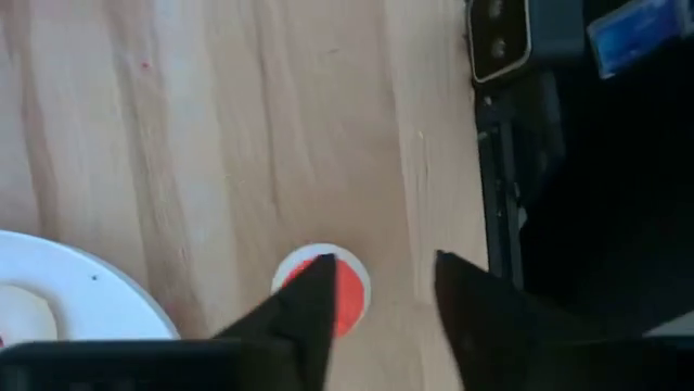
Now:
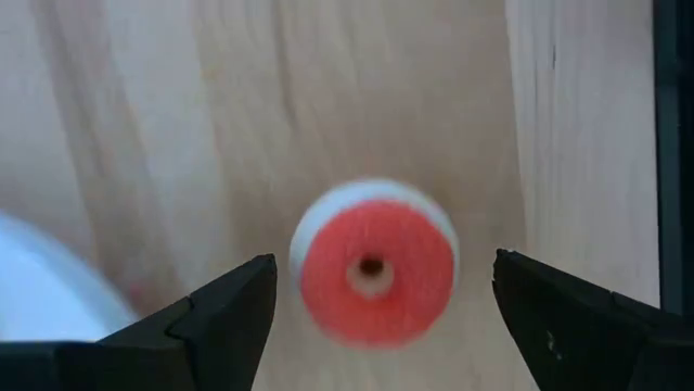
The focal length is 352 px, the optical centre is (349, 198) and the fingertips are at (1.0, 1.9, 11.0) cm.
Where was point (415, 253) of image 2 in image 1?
[342, 286]
